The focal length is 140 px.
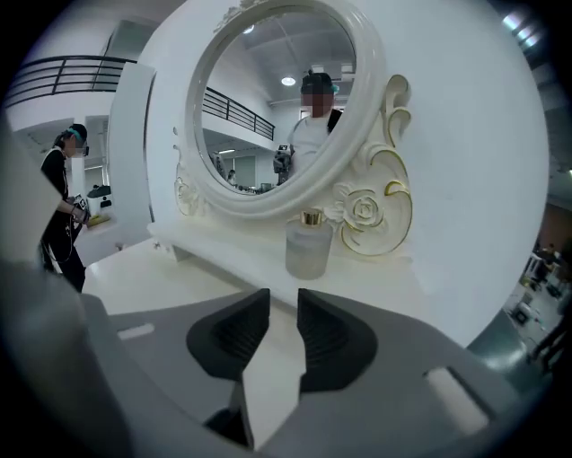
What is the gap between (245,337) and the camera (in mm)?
69

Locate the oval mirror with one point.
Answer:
[277,99]

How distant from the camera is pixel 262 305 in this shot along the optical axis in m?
0.088

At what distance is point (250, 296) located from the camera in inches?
3.36

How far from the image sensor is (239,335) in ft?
0.212

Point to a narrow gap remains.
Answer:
[283,300]

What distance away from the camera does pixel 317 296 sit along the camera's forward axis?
0.086 meters

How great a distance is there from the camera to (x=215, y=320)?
0.054m

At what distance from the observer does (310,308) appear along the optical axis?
0.270 feet

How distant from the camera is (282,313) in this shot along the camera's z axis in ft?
0.819
